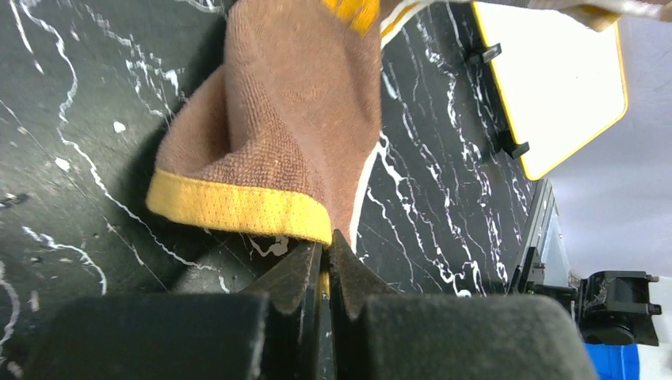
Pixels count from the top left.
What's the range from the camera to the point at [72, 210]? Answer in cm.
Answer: That's 13.4 centimeters.
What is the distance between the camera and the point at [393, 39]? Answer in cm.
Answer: 32.1 centimeters.
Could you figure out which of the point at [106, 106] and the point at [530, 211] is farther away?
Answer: The point at [530, 211], it's more distant.
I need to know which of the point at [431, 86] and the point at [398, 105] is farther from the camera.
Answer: The point at [431, 86] is farther.
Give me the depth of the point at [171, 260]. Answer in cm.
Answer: Estimated at 16.0 centimeters.
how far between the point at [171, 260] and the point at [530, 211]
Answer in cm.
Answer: 60.7 centimeters
